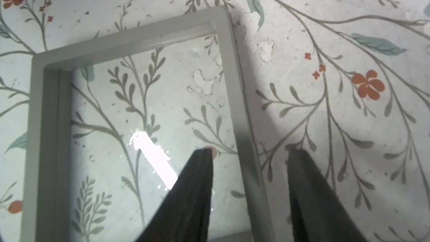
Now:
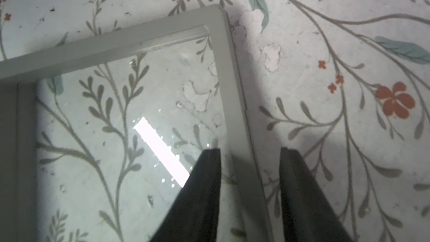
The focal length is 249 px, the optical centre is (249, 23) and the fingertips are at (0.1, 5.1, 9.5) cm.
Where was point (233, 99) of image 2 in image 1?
[235, 84]
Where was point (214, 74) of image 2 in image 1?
[218, 64]
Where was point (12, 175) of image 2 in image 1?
[53, 143]
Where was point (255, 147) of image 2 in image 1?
[252, 124]
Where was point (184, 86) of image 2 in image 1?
[194, 74]
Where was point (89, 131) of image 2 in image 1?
[115, 111]
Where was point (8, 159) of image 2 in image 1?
[51, 130]
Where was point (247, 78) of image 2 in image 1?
[246, 67]
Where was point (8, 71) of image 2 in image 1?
[54, 58]
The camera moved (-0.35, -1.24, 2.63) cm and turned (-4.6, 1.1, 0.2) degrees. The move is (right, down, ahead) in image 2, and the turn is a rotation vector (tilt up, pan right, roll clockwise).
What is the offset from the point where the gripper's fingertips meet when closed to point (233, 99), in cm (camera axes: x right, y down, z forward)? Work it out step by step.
Same point in image 1: (235, 84)
Lens distortion: small
Corrected for the turn = (235, 84) rotated by (4.6, -1.1, -0.2) degrees = (231, 63)
Shift in y = 63 - 99 = -36 px
Pixels from centre = 63 - 23 = 40 px
Depth = (focal length * move down - pixels from centre * move ahead) / shift = (249 * (-1.24) - 40 * 2.63) / (-36) = (-308.76 - 105.2) / (-36) = -413.96 / (-36) = 11.5 cm
Right of the camera ≈ -0.7 cm
Down from the camera ≈ 3.3 cm
From the fingertips = (right, down, depth) - fingertips = (-0.7, 3.3, 11.5) - (0.1, 5.1, 9.5) = (-0.8, -1.8, 2.0) cm
Would the fingertips close on that exact spot? no
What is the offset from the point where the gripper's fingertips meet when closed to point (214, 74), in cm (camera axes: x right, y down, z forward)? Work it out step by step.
Same point in image 1: (218, 64)
Lens distortion: small
Corrected for the turn = (218, 64) rotated by (4.6, -1.1, -0.2) degrees = (214, 44)
Shift in y = 44 - 74 = -30 px
Pixels from centre = 44 - 23 = 21 px
Depth = (focal length * move down - pixels from centre * move ahead) / shift = (249 * (-1.24) - 21 * 2.63) / (-30) = (-308.76 - 55.23) / (-30) = -363.99 / (-30) = 12.1 cm
Right of the camera ≈ -1.7 cm
Down from the camera ≈ 2.3 cm
From the fingertips = (right, down, depth) - fingertips = (-1.7, 2.3, 12.1) - (0.1, 5.1, 9.5) = (-1.8, -2.8, 2.6) cm
Would the fingertips close on that exact spot? no
